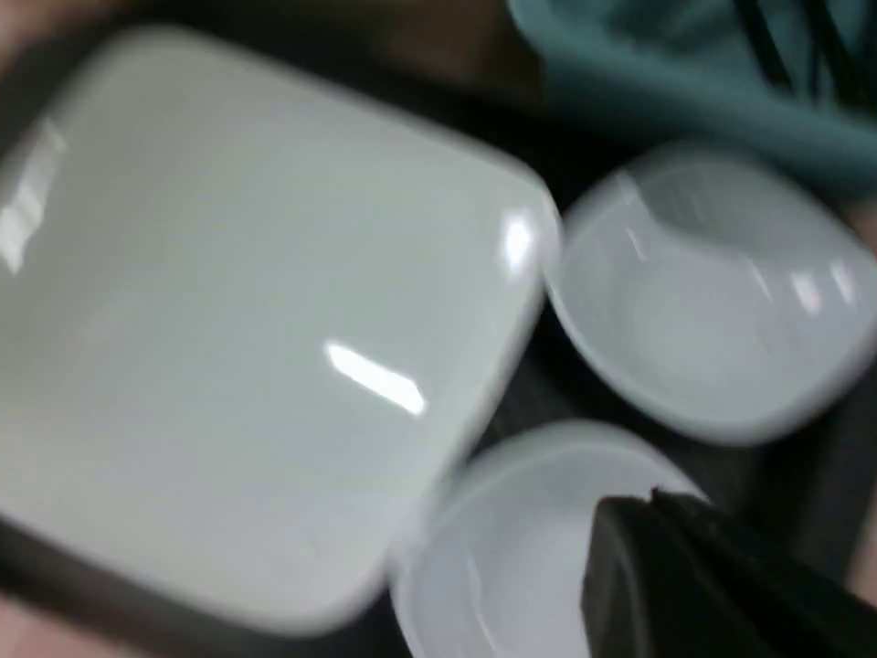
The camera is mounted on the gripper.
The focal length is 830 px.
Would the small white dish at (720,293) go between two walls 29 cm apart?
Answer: yes
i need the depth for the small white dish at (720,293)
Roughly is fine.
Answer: 38 cm
